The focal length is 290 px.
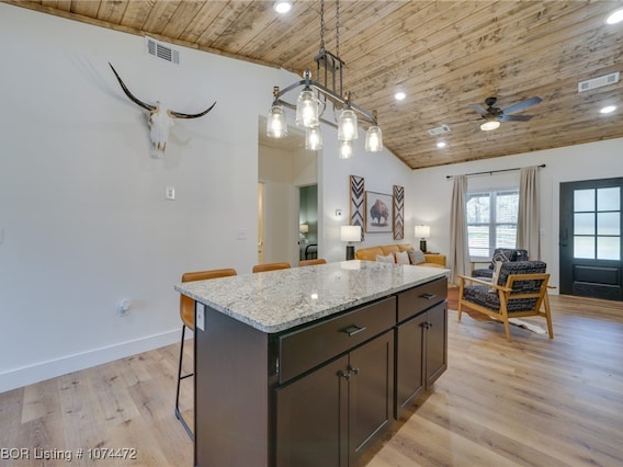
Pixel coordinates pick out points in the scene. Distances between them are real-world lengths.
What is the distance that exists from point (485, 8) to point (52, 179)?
4.20m

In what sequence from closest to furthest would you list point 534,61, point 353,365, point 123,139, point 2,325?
point 353,365, point 2,325, point 123,139, point 534,61

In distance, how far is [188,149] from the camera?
124 inches

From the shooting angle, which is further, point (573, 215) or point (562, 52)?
point (573, 215)

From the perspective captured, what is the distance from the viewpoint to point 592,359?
2.64 m

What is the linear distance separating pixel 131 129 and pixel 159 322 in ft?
6.39

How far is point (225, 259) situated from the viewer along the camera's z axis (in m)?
3.45

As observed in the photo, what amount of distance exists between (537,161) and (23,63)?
23.7 feet

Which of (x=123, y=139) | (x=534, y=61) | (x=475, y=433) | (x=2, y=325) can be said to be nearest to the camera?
(x=475, y=433)

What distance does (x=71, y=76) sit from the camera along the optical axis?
2.49 m

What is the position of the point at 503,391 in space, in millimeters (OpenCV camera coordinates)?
(1464, 1204, 2138)

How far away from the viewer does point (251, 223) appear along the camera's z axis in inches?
144

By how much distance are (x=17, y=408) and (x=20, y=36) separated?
2774 millimetres

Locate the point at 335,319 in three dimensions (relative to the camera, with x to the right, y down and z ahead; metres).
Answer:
(0.10, 0.37, 1.22)

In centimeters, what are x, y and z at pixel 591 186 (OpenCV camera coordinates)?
(482, -80, 481)

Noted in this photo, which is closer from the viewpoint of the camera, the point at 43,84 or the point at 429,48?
the point at 43,84

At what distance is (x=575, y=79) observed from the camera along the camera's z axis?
11.5 feet

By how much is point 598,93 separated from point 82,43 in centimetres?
595

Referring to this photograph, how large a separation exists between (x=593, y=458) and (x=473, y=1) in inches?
141

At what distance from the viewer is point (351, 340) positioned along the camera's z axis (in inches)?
51.6

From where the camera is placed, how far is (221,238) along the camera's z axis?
341 cm

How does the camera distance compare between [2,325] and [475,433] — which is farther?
[2,325]

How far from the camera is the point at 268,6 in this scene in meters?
2.62
